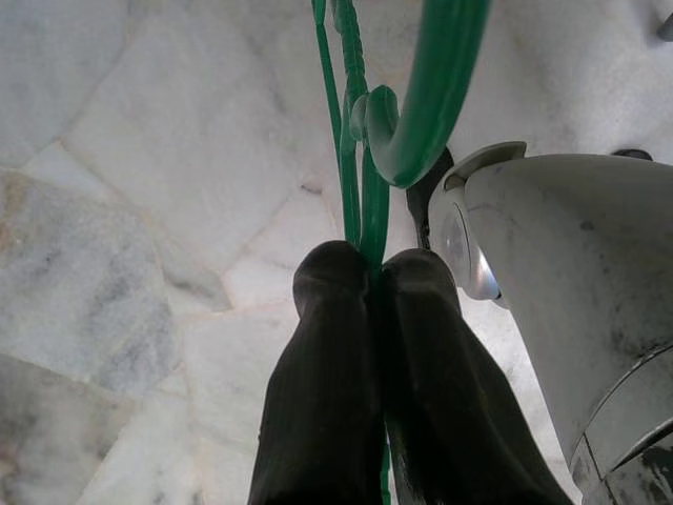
So how far away from us is the spot at pixel [89, 64] in this picture? I need it in cm. Roughly is fine.
60 cm.

I'd like the distance from the camera to the spot at pixel [280, 49]. I need it in cm. Roughly is fine.
56 cm.

Range to the spot at pixel [648, 49]? I need it in cm. Roughly is fine.
53 cm.

Tell me the distance from the viewpoint to the spot at pixel [636, 307]. I need it in cm. Roughly is fine.
11 cm.

What's the as-the-crow-flies distance from the spot at pixel [208, 408] to the spot at pixel [381, 41]? I need it in cm. Roughly is fine.
63 cm.

Guess how far the spot at pixel [208, 408] is from the lens. I need it in cm. Roughly is fine.
73 cm.

